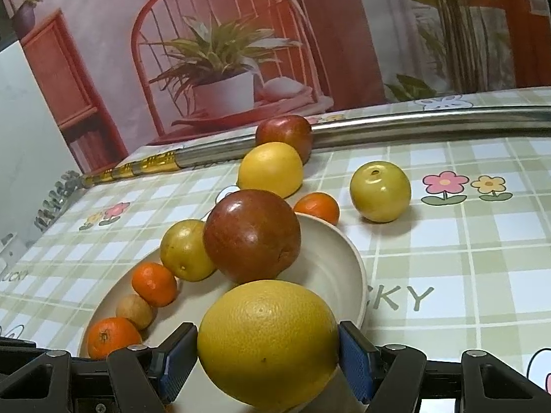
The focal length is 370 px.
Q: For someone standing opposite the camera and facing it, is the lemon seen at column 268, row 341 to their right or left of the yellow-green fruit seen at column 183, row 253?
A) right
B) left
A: B
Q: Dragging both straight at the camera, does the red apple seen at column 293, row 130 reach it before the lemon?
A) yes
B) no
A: B
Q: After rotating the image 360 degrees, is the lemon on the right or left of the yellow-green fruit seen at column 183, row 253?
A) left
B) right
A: B
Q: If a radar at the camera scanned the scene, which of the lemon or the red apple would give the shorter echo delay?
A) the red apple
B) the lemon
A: B
